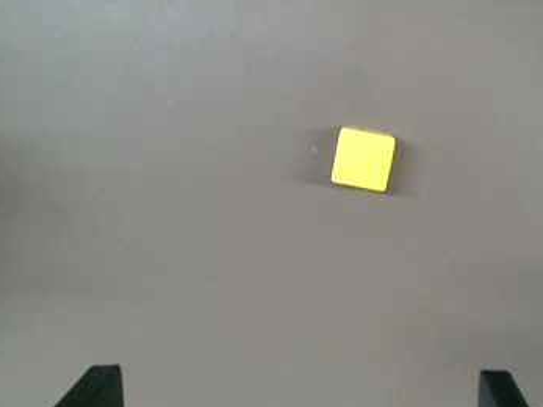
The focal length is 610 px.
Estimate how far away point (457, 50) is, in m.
0.57
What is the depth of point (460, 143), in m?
0.58
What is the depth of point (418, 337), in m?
0.61
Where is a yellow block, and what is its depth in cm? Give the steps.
Location: (365, 151)
Edges: (337, 153), (392, 164)
Apparent span = sqrt((392 - 337)^2 + (164 - 153)^2) = 56 px
Actual span ≈ 5.0 cm
Distance = focal length * actual span / apparent span = 610 * 5.0 / 56 = 54.5 cm
